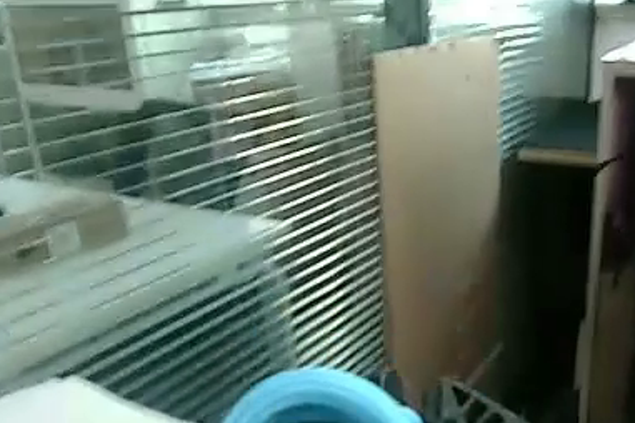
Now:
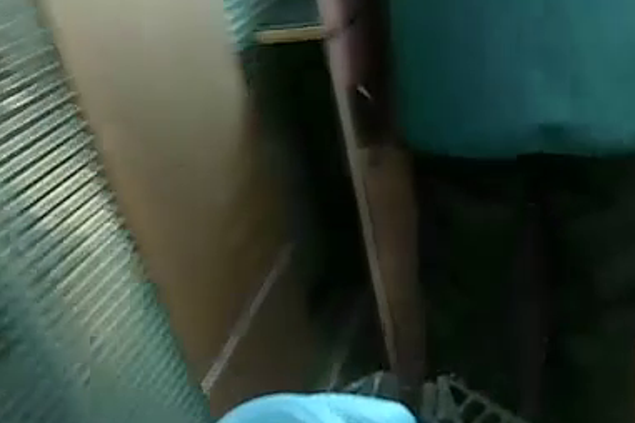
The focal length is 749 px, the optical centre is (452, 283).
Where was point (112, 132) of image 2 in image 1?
[397, 218]
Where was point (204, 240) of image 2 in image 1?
[436, 322]
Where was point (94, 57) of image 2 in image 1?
[400, 151]
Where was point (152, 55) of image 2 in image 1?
[441, 158]
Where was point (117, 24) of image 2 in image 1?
[424, 128]
